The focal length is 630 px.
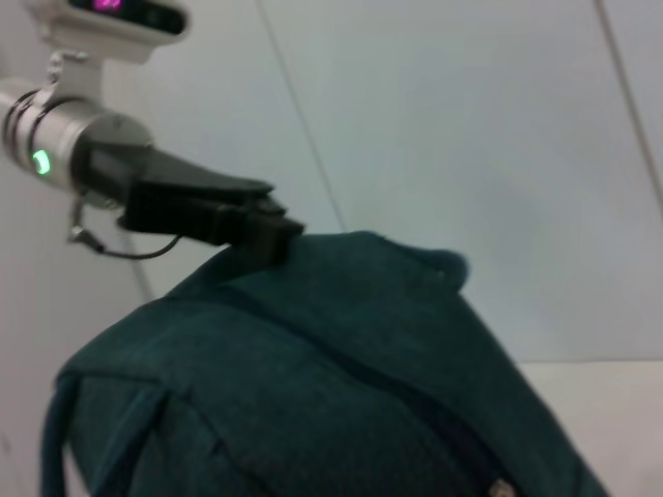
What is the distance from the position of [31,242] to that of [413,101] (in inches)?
40.42

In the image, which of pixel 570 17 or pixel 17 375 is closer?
pixel 570 17

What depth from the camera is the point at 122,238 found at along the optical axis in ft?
4.666

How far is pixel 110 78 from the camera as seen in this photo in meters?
1.159

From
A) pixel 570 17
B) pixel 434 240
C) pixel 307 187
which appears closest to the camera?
pixel 570 17

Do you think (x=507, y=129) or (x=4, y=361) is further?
(x=4, y=361)

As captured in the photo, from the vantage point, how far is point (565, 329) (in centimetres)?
59.0

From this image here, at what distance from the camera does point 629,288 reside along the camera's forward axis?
20.88 inches

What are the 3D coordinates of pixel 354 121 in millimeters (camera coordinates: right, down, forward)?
(18, -146, 708)

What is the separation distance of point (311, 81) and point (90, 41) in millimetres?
346

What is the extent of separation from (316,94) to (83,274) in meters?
0.868

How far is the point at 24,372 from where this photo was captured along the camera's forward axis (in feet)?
4.307

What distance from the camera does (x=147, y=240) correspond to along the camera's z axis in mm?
1345

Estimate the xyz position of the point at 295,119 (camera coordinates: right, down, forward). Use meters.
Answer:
(-0.054, -0.165, 0.786)

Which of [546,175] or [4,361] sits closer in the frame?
[546,175]

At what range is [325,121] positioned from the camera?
74.5 cm

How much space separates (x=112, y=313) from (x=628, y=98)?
47.23 inches

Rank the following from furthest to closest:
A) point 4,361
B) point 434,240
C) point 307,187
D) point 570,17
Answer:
1. point 4,361
2. point 307,187
3. point 434,240
4. point 570,17

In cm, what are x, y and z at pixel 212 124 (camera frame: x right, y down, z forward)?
(-18.9, -19.0, 94.3)

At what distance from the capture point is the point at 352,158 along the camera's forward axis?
73.2cm

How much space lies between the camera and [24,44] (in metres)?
1.379

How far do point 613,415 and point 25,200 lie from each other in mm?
1246

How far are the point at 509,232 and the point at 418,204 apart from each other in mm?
113
